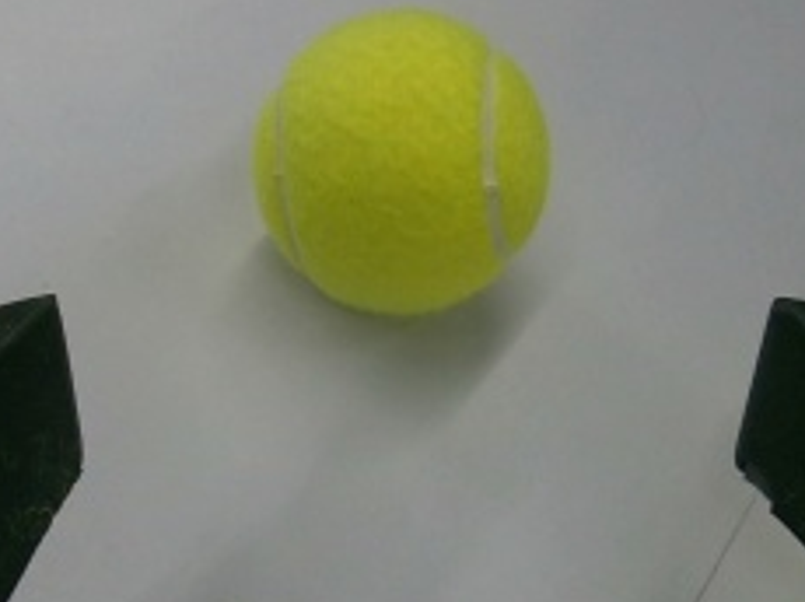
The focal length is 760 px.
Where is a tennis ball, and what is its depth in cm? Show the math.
Pixel: (400, 145)
Opposite edges: (309, 276), (492, 46)
Apparent span = √((492 - 309)² + (276 - 46)²) = 294 px
Actual span ≈ 6.0 cm
Depth = focal length · actual span / apparent span = 760 · 6.0 / 294 = 15.5 cm
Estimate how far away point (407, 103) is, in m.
0.145
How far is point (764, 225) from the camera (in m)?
0.236
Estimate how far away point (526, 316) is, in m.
0.201
